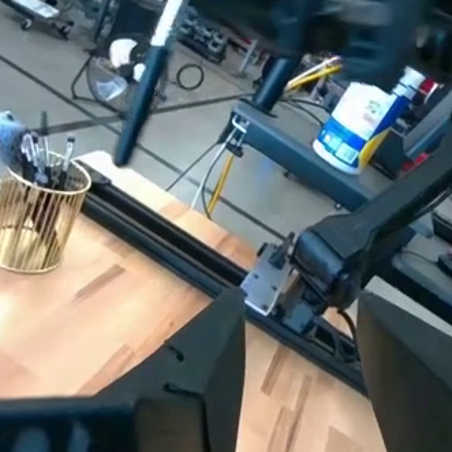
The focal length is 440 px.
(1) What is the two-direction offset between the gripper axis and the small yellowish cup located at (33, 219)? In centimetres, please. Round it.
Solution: left by 24, down by 8
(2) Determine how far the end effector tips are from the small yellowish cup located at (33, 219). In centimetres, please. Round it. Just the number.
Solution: 39
